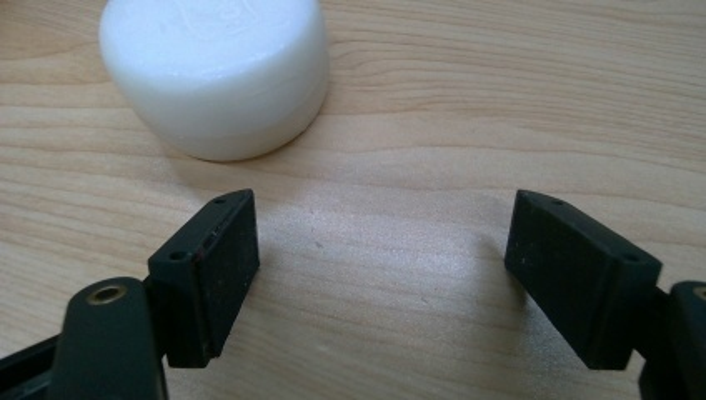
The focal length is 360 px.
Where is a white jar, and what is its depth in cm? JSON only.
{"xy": [215, 74], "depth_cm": 9.1}
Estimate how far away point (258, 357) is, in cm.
9.3
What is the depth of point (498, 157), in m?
0.12
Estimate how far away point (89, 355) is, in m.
0.05
